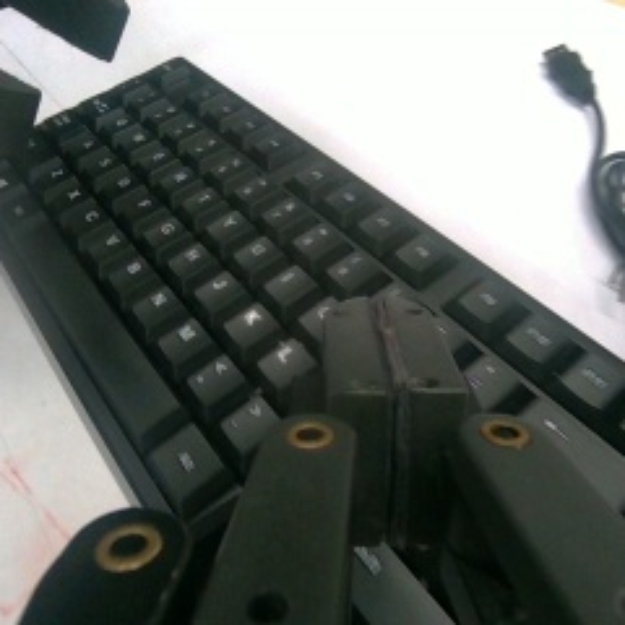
Prompt: will need to grip the space bar, how wide is it
Report lengths in cm. Leave out the unit.
Response: 1.7

Prompt: Which lies at a shorter distance from the camera: the space bar or the keyboard?
Response: space bar

